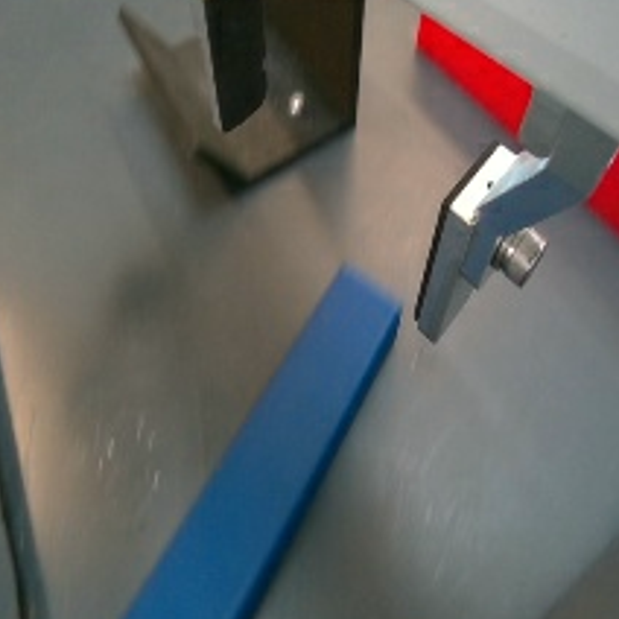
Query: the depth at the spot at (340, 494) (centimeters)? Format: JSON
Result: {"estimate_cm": 18.9}
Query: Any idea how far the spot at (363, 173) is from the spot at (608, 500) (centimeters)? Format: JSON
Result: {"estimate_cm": 17.0}
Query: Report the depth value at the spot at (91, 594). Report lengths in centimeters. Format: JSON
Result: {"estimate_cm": 17.4}
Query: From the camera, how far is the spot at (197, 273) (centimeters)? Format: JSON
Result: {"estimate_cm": 23.9}
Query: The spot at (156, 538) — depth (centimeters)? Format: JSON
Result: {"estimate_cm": 18.2}
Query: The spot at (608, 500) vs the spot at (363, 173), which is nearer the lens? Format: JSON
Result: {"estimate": "spot at (608, 500)"}
